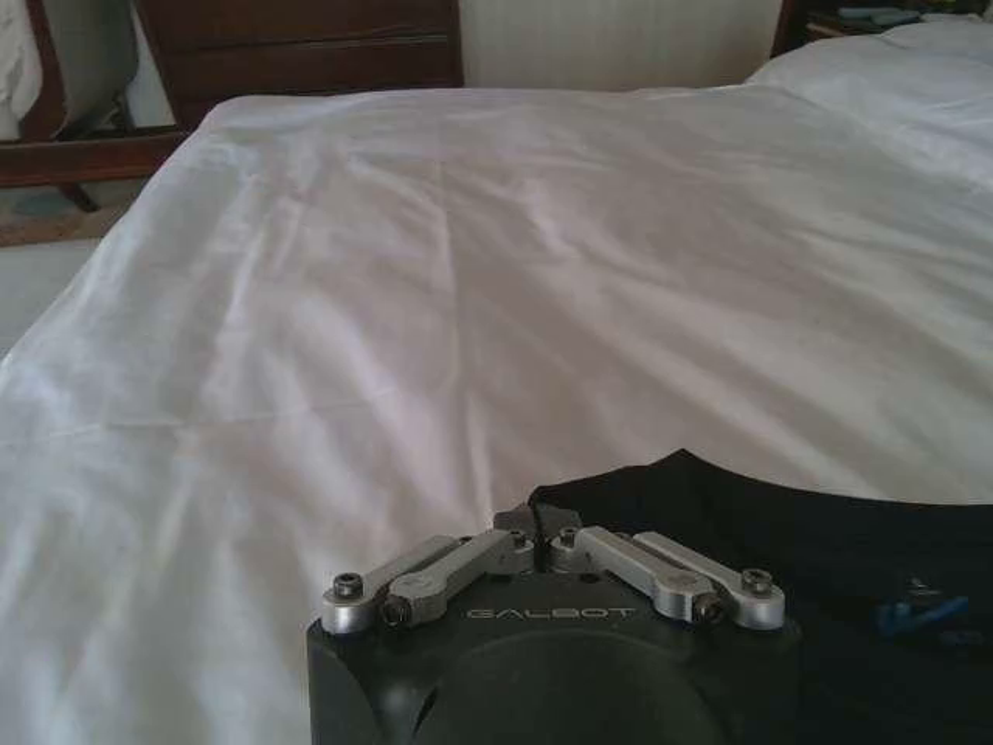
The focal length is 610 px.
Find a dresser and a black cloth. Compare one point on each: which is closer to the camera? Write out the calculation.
Dresser: pixel (219, 50), depth ~ 225.0 cm
Black cloth: pixel (888, 581), depth ~ 27.6 cm
Comparison: 27.6 < 225.0
Closer: black cloth
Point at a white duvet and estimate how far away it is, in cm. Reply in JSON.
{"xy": [374, 317], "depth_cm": 53.1}
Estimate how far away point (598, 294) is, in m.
0.561
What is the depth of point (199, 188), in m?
0.804
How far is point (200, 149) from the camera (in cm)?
90.9
